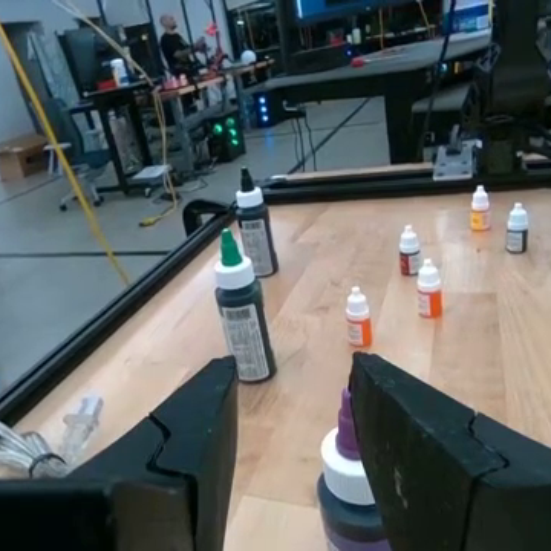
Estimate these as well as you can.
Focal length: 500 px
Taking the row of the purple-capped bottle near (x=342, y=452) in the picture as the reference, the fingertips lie above it.
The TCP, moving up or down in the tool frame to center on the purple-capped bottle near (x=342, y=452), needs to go 8.8 cm down.
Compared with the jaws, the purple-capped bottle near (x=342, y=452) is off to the right.
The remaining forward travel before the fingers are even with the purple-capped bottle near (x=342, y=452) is 8.0 cm.
